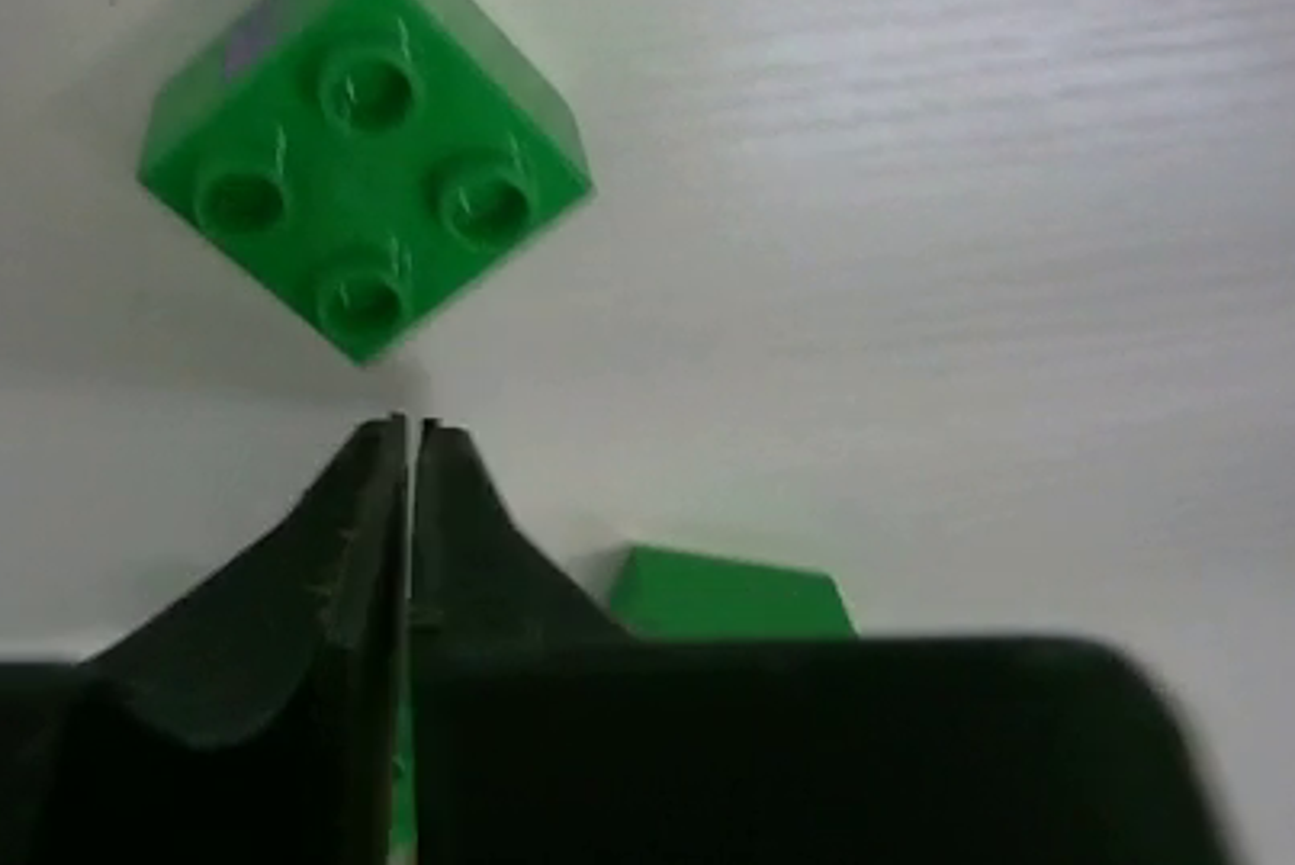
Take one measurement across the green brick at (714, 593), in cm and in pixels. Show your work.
Actual span: about 3.3 cm
Edge pixels: (608, 593), (837, 593)
Span in pixels = 837 - 608 = 229 px
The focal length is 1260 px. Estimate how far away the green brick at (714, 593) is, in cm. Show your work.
Distance from the camera = focal length * actual span / span in pixels = 1260 * 3.3 / 229 = 18.2 cm
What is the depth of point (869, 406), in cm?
16.4
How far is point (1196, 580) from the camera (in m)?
0.188
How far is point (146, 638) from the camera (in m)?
0.085
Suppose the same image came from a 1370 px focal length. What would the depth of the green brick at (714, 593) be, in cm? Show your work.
Distance from the camera = focal length * actual span / span in pixels = 1370 * 3.3 / 229 = 19.7 cm
